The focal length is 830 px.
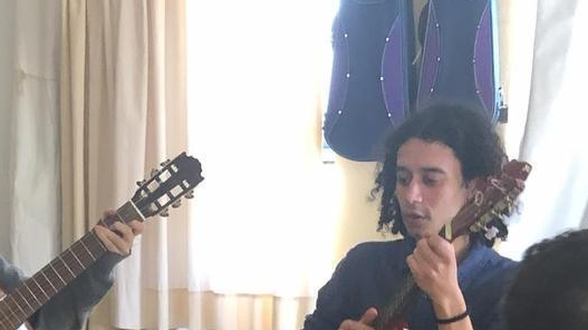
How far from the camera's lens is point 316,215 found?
2364 millimetres

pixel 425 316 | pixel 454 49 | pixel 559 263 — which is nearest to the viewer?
pixel 559 263

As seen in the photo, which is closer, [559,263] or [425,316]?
[559,263]

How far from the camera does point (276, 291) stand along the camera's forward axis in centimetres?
238

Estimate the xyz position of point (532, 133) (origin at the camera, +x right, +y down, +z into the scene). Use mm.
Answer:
(616, -85, 2230)

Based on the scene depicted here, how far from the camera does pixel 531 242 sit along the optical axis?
89.6 inches

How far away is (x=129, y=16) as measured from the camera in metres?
2.30

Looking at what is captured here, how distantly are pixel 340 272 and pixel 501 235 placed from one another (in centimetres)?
32

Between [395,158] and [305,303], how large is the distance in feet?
2.77

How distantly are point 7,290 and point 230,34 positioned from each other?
36.4 inches

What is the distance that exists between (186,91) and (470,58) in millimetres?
774

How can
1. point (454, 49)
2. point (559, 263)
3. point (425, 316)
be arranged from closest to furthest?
point (559, 263) → point (425, 316) → point (454, 49)

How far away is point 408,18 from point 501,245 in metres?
0.66

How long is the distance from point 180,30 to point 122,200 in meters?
0.51

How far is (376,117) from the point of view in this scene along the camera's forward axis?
7.21 feet

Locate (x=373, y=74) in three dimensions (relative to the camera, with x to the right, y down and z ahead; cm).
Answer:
(20, -24, 218)

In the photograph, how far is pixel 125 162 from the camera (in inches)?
91.7

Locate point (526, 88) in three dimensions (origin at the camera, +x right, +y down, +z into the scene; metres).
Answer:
(0.62, -0.21, 2.31)

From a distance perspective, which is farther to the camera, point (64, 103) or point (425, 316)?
point (64, 103)

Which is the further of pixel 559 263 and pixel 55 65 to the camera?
pixel 55 65

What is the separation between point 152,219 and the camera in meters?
2.32

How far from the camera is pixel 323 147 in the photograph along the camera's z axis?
2339mm

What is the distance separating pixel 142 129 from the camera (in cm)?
232
